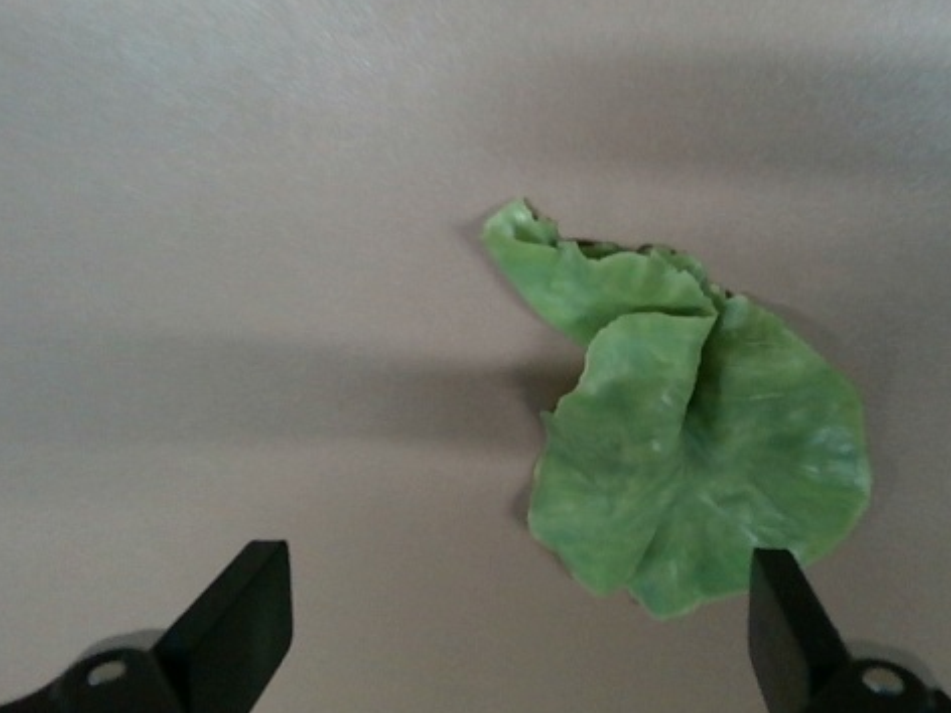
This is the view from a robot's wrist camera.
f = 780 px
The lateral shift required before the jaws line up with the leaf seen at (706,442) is 52 millimeters to the right.
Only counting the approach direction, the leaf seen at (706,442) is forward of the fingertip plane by 77 millimeters.
